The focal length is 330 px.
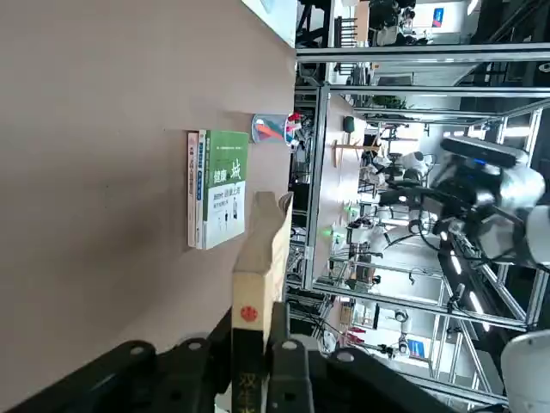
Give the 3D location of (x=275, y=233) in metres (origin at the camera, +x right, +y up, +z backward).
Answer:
(0.000, -0.008, -0.123)

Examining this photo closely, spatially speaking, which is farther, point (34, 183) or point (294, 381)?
point (34, 183)

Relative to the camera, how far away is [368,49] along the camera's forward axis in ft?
3.551

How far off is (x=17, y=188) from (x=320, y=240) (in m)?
1.853

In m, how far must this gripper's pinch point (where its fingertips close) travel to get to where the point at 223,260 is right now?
0.707

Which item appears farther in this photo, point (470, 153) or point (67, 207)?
point (470, 153)

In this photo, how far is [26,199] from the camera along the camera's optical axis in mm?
361

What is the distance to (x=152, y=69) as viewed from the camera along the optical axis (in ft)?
1.711

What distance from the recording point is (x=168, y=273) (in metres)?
0.629

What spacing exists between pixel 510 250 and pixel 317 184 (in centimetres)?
152.9

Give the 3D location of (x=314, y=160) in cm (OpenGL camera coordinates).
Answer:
(22.0, 29.1, -191.2)

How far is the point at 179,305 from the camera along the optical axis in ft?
2.213

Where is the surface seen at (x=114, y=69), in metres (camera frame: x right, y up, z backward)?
(-0.221, 0.194, -0.452)

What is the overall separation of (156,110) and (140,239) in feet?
0.698

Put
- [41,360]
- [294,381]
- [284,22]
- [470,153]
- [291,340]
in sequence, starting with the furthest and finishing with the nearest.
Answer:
[284,22], [470,153], [41,360], [291,340], [294,381]

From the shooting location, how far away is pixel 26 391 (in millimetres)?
388

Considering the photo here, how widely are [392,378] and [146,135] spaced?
52.3 cm

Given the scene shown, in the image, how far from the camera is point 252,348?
0.109 meters

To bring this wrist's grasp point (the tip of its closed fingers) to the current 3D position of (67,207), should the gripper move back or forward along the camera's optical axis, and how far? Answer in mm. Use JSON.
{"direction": "forward", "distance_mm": 255}

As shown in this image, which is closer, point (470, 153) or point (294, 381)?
point (294, 381)

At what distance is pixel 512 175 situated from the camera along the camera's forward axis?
435 millimetres

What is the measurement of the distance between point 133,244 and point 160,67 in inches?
11.39

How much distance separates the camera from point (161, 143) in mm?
563

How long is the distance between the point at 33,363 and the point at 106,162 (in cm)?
26.3

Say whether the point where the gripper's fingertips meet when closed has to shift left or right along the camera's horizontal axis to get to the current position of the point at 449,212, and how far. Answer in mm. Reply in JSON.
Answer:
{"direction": "right", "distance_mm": 254}

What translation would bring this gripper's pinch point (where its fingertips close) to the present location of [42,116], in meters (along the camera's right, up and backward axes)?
(-0.252, 0.156, -0.211)

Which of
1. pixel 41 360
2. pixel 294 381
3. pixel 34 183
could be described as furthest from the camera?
pixel 41 360
